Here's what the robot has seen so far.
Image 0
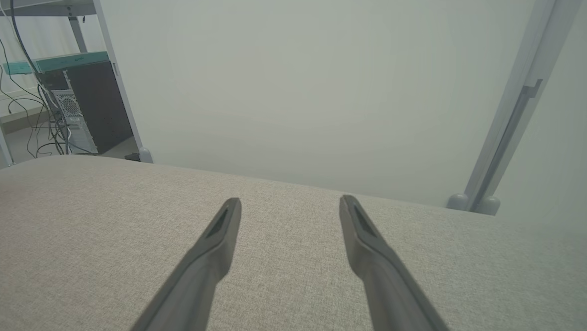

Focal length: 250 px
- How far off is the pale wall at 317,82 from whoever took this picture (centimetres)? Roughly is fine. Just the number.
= 57
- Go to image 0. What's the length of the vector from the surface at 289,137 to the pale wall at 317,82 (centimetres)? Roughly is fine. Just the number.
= 15
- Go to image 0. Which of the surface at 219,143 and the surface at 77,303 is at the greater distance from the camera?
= surface at 219,143
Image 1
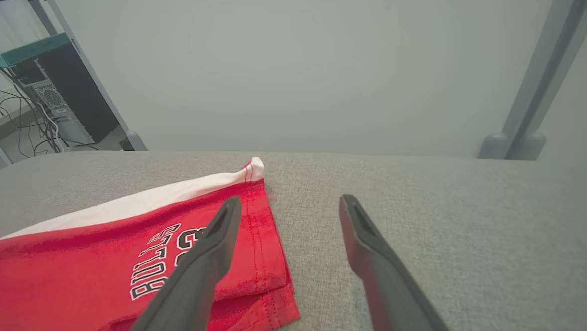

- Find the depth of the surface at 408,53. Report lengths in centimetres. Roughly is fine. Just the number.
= 44
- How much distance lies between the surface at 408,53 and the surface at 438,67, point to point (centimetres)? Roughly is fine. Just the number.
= 6
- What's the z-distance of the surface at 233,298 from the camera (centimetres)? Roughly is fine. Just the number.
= 14
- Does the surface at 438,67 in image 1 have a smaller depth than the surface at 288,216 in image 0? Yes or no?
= No
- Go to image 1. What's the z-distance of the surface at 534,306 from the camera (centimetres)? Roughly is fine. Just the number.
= 13
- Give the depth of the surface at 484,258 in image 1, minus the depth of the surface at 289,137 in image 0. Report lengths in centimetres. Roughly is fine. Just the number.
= -48
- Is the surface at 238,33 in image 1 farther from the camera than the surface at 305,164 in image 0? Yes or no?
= No
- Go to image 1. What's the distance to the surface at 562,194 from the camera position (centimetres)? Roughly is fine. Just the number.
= 20
